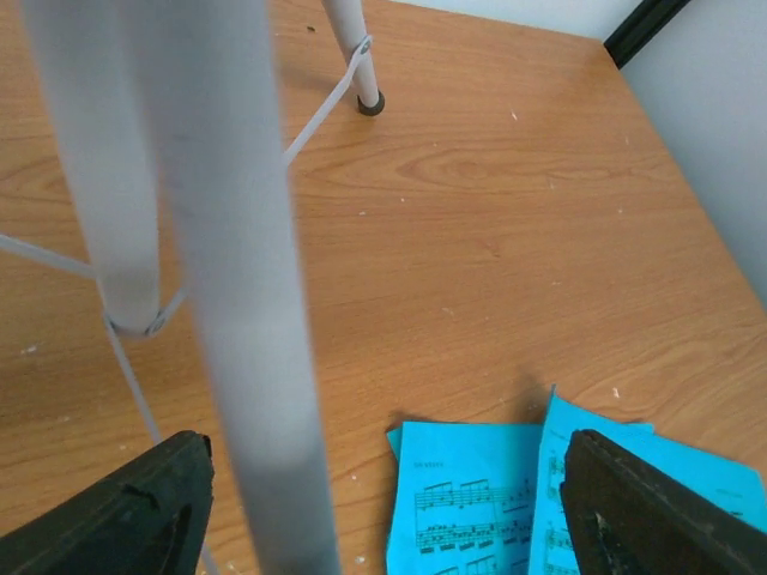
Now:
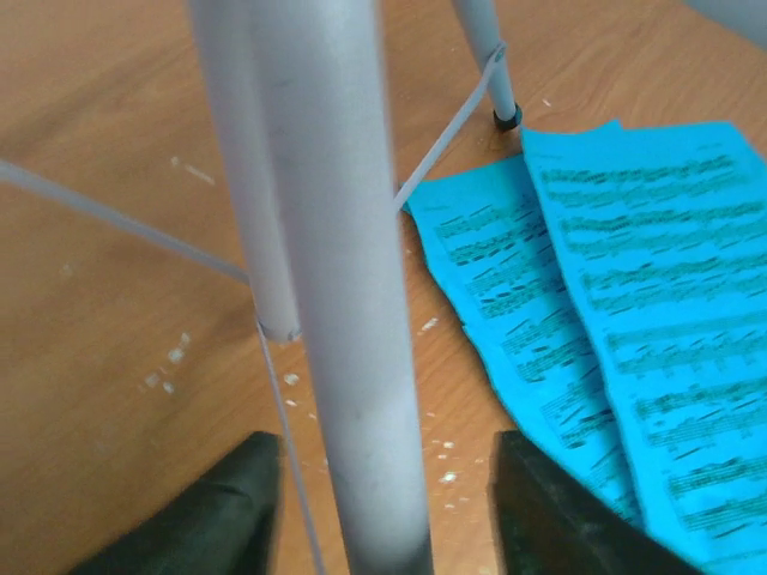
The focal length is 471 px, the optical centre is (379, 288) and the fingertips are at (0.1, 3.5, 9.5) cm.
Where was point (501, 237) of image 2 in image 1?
[481, 528]
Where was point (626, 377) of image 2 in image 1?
out of view
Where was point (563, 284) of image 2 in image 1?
out of view
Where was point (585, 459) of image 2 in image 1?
out of view
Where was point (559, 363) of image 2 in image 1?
out of view
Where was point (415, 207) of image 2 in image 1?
[405, 455]
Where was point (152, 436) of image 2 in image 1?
out of view
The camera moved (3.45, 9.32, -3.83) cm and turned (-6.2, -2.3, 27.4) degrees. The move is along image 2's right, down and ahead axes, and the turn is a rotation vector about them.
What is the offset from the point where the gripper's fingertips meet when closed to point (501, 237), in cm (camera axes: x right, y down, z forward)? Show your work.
Match in image 1: (481, 528)
Lens distortion: small
Corrected for the turn = (481, 528) rotated by (6.2, 2.3, -27.4) degrees = (581, 397)
Parallax in y = 397 - 237 = 160 px
Pixels from centre = 397 - 288 = 109 px
Depth = (focal length · move down - pixels from centre · move ahead) / parallax = (471 · 9.32 - 109 · (-3.83)) / 160 = (4389.72 - (-417.47)) / 160 = 4807.19 / 160 = 30.0 cm
Right of the camera = (x - centre x) · depth / focal length = (501 - 379) · 30.0 / 471 = 7.8 cm
Down from the camera = (y - centre y) · depth / focal length = (237 - 288) · 30.0 / 471 = -3.2 cm
Offset = (right, down, depth) - fingertips = (7.8, -3.2, 30.0) - (0.1, 3.5, 9.5) = (7.7, -6.7, 20.5) cm
Between the fingers? no
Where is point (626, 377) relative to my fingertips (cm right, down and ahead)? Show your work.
Match in image 1: out of view, so can't triangulate
Estimated depth ≈ 26.2 cm
Right of the camera ≈ 13.9 cm
Down from the camera ≈ 5.0 cm
Offset = (right, down, depth) - fingertips = (13.9, 5.0, 26.2) - (0.1, 3.5, 9.5) = (13.8, 1.5, 16.7) cm
Between the fingers? no
